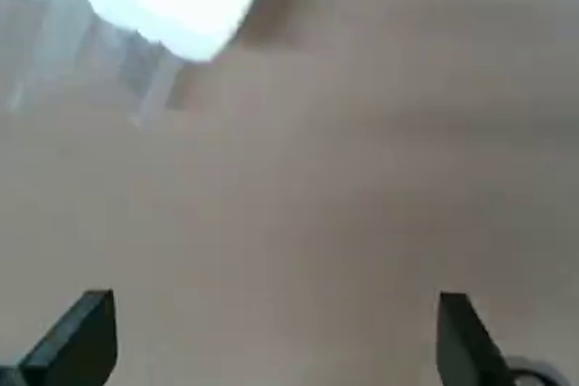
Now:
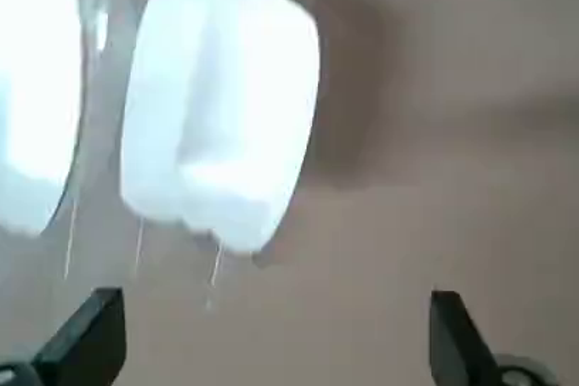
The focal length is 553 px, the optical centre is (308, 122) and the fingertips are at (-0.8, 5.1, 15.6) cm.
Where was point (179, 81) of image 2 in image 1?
out of view
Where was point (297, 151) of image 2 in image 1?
out of view
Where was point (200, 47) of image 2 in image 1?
out of view
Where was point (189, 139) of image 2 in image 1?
out of view
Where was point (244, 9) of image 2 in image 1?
out of view
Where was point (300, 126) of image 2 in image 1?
out of view
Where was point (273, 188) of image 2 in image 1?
[216, 21]
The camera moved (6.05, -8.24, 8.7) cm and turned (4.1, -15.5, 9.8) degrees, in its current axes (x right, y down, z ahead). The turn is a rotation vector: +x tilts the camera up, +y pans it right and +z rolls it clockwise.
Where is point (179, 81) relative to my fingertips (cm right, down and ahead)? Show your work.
Match in image 1: out of view, so can't triangulate
Depth by eye ≈ 33.3 cm
Right of the camera = (x - centre x) × depth / focal length = (179 - 308) × 33.3 / 553 = -7.8 cm
Down from the camera = (y - centre y) × depth / focal length = (81 - 122) × 33.3 / 553 = -2.5 cm
Offset = (right, down, depth) - fingertips = (-7.8, -2.5, 33.3) - (-0.8, 5.1, 15.6) = (-7.0, -7.6, 17.7) cm
Between the fingers? no
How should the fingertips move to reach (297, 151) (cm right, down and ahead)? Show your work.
Match in image 1: out of view, so can't triangulate
Depth by eye ≈ 32.0 cm
Right of the camera = (x - centre x) × depth / focal length = (297 - 308) × 32.0 / 553 = -0.6 cm
Down from the camera = (y - centre y) × depth / focal length = (151 - 122) × 32.0 / 553 = 1.7 cm
Offset = (right, down, depth) - fingertips = (-0.6, 1.7, 32.0) - (-0.8, 5.1, 15.6) = (0.2, -3.4, 16.4) cm
Between the fingers? no
